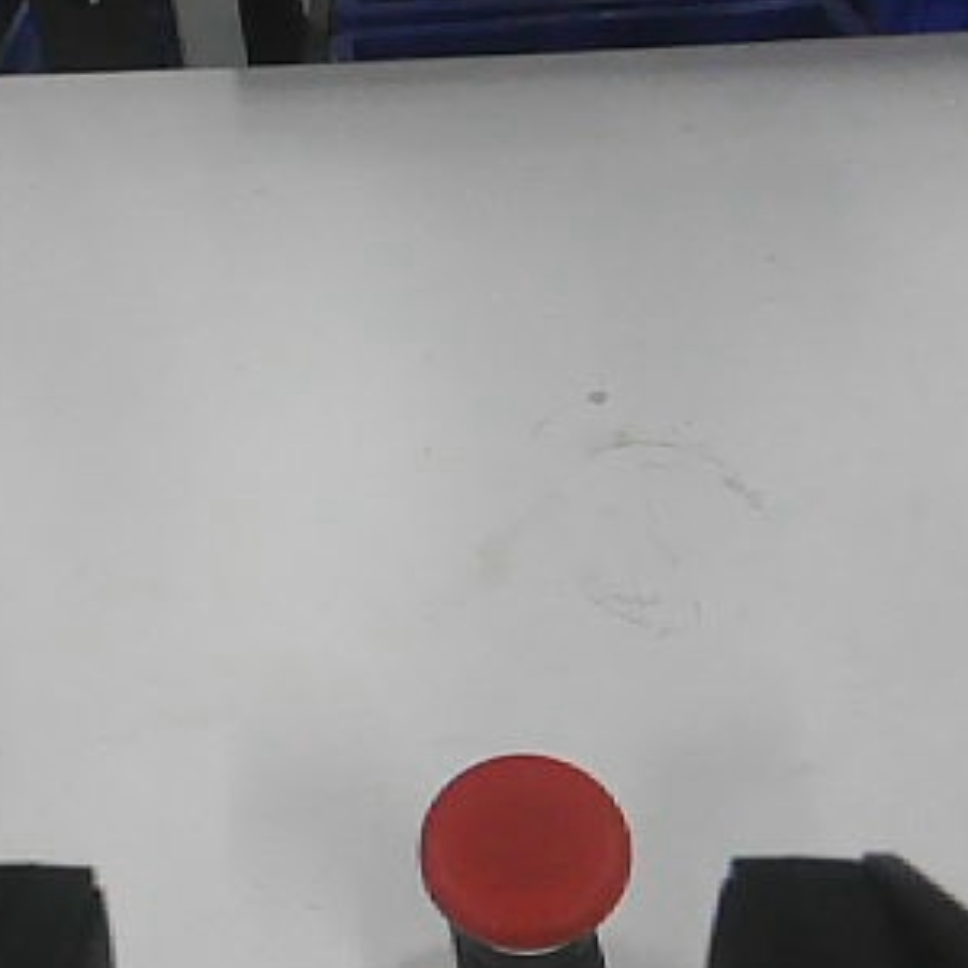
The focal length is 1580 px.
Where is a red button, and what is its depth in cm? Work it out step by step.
Position in the image: (525, 840)
Opposite edges: (422, 853), (628, 853)
Size in pixels = 628 - 422 = 206 px
Real size ≈ 3.7 cm
Distance = focal length × real size / size in pixels = 1580 × 3.7 / 206 = 28.4 cm
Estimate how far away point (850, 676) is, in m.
0.40
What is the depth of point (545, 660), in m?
0.40
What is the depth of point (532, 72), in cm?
56.0
